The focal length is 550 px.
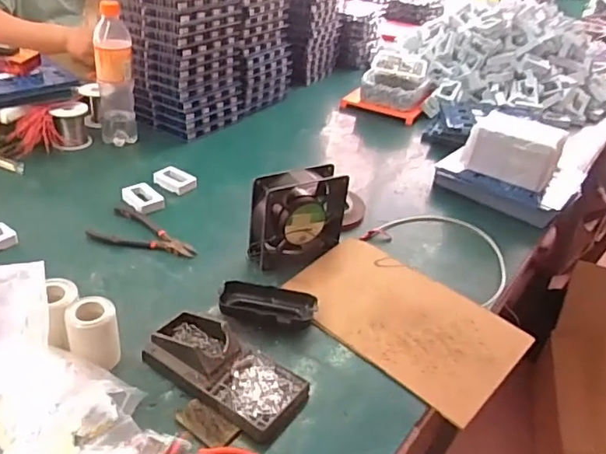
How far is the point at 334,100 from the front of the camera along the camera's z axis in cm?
133.0

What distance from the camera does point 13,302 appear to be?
485mm

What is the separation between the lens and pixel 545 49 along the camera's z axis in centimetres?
130.9

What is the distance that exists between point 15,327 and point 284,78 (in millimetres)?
880

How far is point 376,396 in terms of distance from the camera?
553mm

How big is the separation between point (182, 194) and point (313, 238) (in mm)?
247

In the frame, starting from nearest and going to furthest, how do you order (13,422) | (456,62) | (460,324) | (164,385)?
(13,422)
(164,385)
(460,324)
(456,62)

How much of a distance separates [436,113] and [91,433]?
960 mm

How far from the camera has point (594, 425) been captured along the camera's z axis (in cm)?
126.3

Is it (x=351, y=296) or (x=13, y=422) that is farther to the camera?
(x=351, y=296)

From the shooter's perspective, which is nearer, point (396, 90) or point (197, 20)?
point (197, 20)

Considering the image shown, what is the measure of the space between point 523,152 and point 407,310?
1.195 feet

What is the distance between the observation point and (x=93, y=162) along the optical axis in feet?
2.992

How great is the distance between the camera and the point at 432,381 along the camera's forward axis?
1.908 feet

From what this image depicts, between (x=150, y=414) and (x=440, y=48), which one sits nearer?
(x=150, y=414)

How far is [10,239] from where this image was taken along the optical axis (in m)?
0.696

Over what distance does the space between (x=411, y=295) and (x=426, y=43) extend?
0.944 meters

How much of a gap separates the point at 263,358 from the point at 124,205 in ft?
1.203

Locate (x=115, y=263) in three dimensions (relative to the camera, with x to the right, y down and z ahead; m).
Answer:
(-0.241, 0.048, 0.691)

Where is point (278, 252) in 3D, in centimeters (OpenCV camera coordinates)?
(-3.3, 3.3, 70.9)

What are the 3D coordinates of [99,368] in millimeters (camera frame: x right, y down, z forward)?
(-198, 137, 519)

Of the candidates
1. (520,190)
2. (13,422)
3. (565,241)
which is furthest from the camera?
(565,241)

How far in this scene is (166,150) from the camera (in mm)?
988
